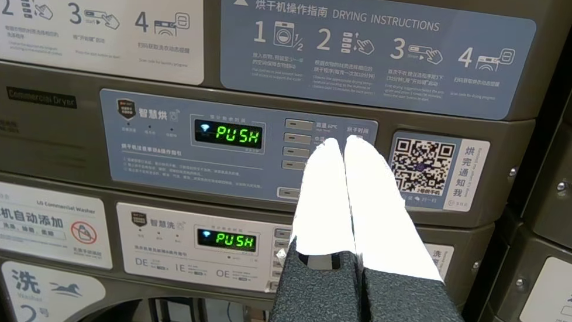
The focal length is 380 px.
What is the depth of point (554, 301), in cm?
45.2
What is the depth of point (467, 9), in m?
0.34
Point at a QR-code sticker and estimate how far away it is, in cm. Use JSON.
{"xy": [423, 157], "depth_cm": 40.2}
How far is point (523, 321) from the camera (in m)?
0.48
